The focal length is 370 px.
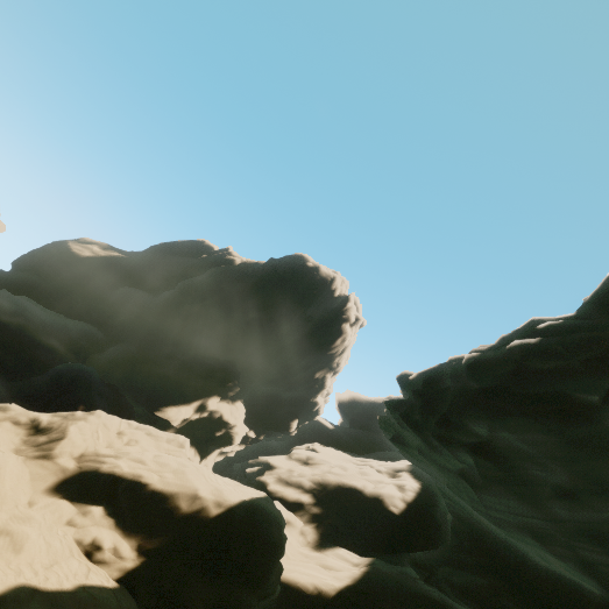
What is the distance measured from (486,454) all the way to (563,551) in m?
6.13

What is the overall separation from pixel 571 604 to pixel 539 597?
3.69 feet

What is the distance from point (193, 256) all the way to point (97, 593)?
5526 centimetres

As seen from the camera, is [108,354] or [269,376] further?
[269,376]

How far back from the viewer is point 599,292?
40.2 feet

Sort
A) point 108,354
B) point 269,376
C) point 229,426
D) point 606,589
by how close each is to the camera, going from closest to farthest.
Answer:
point 606,589, point 108,354, point 229,426, point 269,376

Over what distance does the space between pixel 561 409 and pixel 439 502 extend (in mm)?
27308

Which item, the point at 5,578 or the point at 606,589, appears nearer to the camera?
the point at 5,578

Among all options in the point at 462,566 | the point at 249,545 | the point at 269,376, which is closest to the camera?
the point at 249,545

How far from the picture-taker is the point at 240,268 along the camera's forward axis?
42875 mm

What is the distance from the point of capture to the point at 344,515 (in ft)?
98.2

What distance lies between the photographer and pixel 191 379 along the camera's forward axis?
108 feet

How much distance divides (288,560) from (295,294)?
25339 mm

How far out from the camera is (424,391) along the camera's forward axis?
12796 millimetres

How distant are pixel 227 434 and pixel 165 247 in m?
35.6

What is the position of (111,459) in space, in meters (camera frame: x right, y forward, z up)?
(-5.68, 10.49, -4.57)

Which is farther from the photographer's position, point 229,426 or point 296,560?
point 229,426

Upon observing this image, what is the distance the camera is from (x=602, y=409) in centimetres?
941

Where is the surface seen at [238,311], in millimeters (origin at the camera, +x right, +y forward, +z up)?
(-6968, 38418, -837)

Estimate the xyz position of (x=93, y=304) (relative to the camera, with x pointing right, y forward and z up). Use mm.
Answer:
(-23754, 40900, -105)

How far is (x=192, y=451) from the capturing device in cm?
3164

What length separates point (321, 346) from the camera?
43.1 metres

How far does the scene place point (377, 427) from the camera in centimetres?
6558
